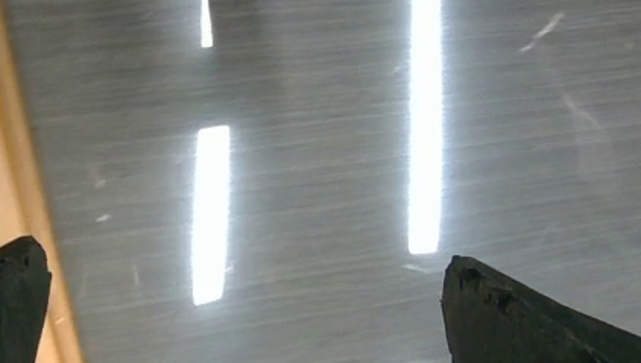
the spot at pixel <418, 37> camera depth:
26.1 cm
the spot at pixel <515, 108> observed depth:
28.3 cm
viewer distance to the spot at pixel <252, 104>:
25.2 cm
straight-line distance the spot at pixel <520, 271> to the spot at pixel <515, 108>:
7.7 cm
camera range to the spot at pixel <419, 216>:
28.8 cm
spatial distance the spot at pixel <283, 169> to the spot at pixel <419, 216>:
6.5 cm
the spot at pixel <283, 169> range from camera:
26.3 cm
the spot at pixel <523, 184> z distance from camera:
29.6 cm
